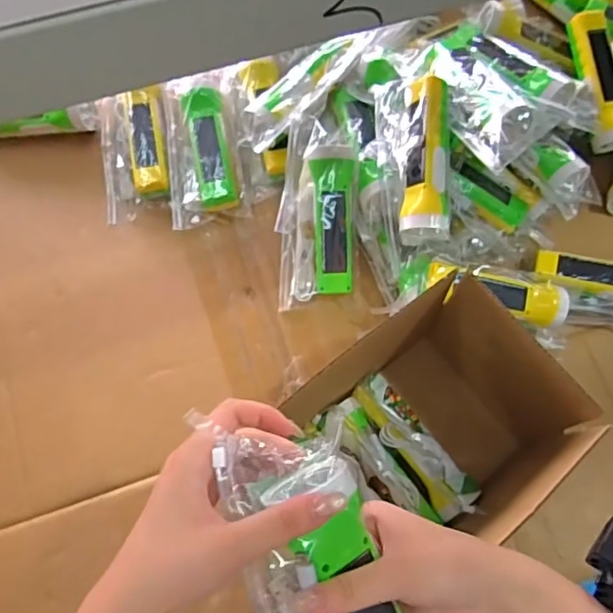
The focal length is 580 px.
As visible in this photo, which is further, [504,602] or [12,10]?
[504,602]

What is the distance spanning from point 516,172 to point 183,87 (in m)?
0.438

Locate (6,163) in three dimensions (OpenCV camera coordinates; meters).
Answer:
(-0.393, -0.186, 0.795)

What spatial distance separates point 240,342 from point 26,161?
0.387 m

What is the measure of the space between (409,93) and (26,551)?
0.639 meters

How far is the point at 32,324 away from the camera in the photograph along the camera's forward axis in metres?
0.719

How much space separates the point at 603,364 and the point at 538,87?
331 mm

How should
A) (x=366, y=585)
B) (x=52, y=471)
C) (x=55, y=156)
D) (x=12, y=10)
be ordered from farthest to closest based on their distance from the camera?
(x=55, y=156), (x=52, y=471), (x=366, y=585), (x=12, y=10)

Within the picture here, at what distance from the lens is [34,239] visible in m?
0.750

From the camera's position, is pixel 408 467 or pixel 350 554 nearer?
pixel 350 554

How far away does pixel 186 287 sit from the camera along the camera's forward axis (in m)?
0.719

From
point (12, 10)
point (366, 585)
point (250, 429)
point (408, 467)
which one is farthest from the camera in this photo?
point (408, 467)

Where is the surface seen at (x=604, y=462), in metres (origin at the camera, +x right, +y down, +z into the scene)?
(0.327, 0.171, 0.610)

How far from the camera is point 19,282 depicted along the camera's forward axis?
73.5cm

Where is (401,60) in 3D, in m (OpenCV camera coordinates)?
(0.113, -0.288, 0.691)

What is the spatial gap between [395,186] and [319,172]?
0.088m

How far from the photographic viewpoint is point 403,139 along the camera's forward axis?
63.4cm

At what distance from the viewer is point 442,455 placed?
0.563 m

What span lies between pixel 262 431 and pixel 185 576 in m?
0.088

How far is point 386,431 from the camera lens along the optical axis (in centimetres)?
59.0

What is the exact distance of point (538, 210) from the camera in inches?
26.77

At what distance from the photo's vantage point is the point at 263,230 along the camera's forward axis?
0.729 m

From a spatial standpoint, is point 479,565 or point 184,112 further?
point 184,112
